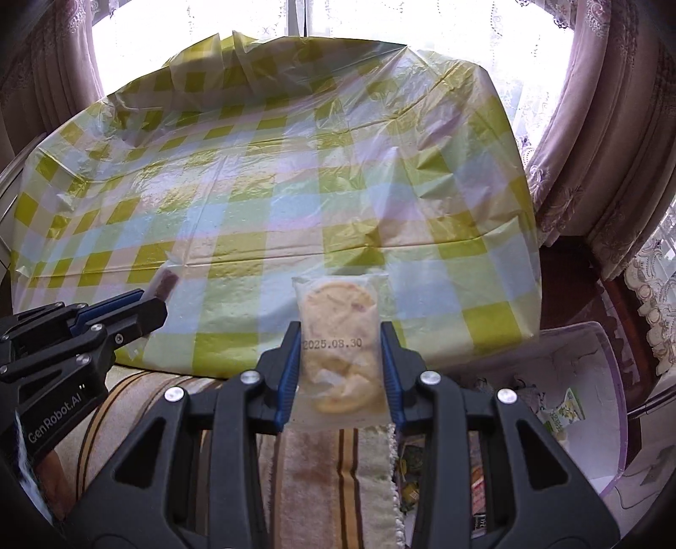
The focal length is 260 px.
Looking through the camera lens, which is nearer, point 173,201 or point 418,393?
point 418,393

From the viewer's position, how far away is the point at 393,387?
0.08m

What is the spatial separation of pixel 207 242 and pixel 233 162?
0.16 metres

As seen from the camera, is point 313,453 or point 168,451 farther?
point 313,453

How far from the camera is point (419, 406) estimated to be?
6.9 centimetres

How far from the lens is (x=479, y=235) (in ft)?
0.82

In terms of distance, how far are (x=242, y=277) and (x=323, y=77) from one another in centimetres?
49.8

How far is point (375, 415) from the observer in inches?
3.86

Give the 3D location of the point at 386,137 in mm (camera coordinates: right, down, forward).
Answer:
(66, -187, 351)

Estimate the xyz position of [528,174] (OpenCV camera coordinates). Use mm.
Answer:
(743, -354, 793)

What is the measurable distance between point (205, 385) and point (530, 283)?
0.29 m

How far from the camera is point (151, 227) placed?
0.27 meters

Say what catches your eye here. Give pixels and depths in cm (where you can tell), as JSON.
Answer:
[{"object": "striped cushion", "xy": [321, 477], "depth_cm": 10.2}, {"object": "white tub", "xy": [592, 381]}]

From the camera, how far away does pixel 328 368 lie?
0.10 metres

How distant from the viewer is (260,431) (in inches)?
2.52

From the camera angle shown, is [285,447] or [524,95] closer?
[285,447]

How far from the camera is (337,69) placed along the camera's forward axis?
1.530ft

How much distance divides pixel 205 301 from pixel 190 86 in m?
0.57
